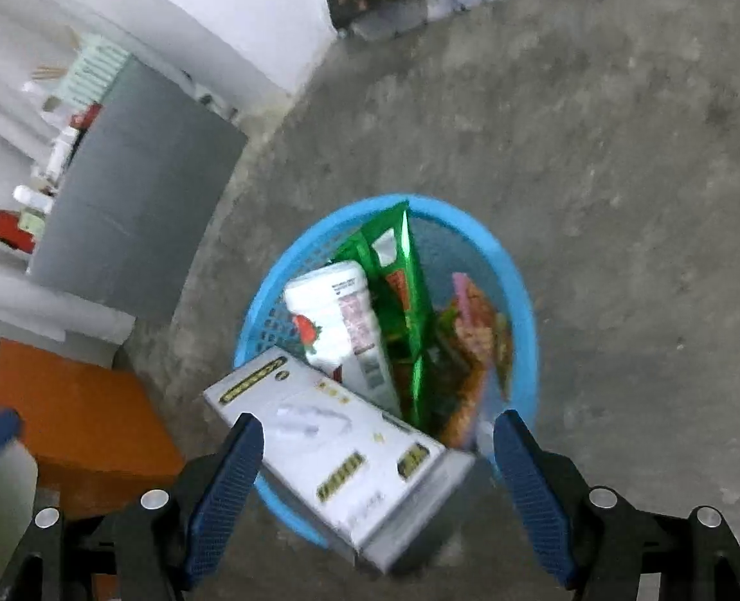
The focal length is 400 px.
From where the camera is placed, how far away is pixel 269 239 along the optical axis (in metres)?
0.79

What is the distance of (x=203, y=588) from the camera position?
608 millimetres

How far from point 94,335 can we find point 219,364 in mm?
609

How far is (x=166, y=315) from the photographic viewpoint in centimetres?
92.2

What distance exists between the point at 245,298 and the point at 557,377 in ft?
1.95

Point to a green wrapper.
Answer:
(401, 278)

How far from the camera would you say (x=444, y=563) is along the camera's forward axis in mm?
402

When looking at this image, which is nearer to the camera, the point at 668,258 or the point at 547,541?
the point at 547,541

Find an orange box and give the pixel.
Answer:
[79,419]

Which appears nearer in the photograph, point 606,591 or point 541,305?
point 606,591

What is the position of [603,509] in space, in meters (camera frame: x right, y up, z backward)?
(0.050, -0.044, -0.065)

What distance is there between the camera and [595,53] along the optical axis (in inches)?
19.48

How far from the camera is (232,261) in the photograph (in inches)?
33.08

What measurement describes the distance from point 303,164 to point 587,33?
63.4 centimetres

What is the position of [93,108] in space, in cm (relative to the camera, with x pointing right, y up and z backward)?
(-66.5, 47.0, -70.0)

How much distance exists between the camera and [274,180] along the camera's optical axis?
0.85 meters

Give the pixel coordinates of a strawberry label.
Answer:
[337,316]

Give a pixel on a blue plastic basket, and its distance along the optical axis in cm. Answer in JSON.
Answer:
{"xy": [523, 309], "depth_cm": 24.5}

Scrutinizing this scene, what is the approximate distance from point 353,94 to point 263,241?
382 millimetres

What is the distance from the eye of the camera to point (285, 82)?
92.3 centimetres

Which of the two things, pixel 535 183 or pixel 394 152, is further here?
pixel 394 152

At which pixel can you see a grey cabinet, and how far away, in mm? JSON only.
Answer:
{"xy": [131, 194], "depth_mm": 786}

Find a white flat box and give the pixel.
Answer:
(342, 445)
